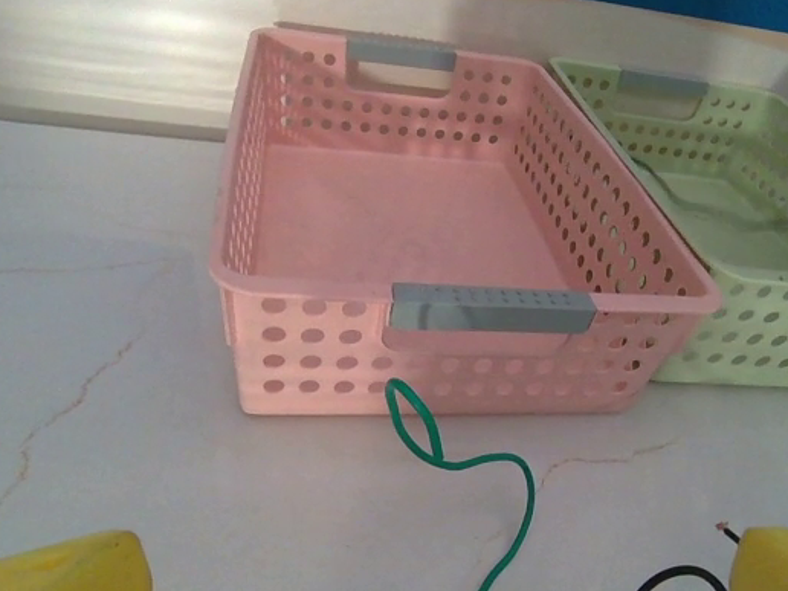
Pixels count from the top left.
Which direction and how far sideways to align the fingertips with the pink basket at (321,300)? 40 mm left, roughly.
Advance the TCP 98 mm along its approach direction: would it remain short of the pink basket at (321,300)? yes
